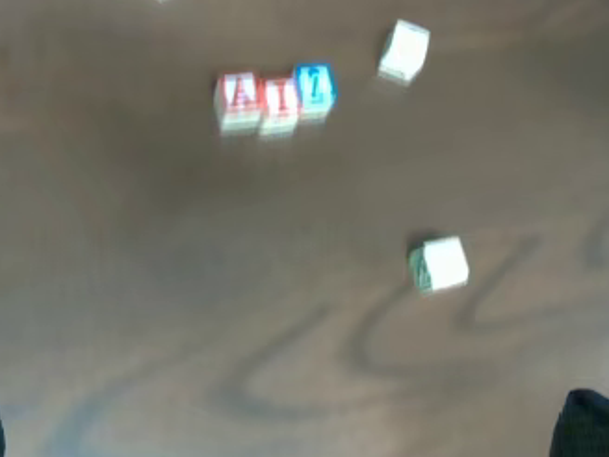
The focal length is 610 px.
how wide is the red letter-I wooden cube near (236, 93), more than 2 cm? Answer: Yes
How far does the camera sit from the red letter-I wooden cube near (236, 93) in cm? Leave out the unit. Answer: 45.3
